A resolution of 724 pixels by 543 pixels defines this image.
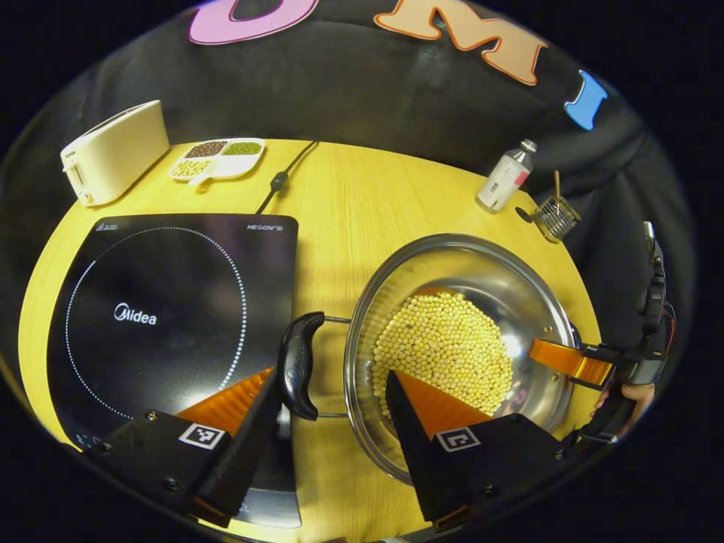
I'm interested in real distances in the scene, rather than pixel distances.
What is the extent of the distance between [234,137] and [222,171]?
0.172 meters

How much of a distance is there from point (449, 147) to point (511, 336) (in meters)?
0.463

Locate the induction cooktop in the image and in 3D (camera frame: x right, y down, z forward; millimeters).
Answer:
(171, 301), at (-149, 27, 145)

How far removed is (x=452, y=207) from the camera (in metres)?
0.404

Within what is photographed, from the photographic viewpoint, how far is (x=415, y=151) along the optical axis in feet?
1.562

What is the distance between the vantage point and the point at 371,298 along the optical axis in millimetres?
164

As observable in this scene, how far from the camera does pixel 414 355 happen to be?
20.6 centimetres

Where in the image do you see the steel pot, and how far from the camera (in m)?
(517,286), 0.229 m

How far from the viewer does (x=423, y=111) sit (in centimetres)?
36.8

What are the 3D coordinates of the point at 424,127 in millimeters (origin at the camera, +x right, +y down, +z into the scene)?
(139, -339, 408)

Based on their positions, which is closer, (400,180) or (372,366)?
(372,366)

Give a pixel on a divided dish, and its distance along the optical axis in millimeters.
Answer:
[219,157], 317 millimeters

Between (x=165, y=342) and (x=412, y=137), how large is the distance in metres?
0.559

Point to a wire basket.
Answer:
(556, 217)

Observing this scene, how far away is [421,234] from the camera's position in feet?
1.099

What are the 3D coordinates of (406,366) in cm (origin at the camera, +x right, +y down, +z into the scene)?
(4.2, 9.6, 20.0)

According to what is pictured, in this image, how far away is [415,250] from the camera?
7.64 inches

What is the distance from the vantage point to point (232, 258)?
0.184 metres

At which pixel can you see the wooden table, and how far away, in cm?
(351, 204), 33.6 cm

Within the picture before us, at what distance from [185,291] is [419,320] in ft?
0.696

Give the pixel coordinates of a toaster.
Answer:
(113, 151)

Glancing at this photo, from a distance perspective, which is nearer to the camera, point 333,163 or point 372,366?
point 372,366

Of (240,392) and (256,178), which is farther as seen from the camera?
(256,178)
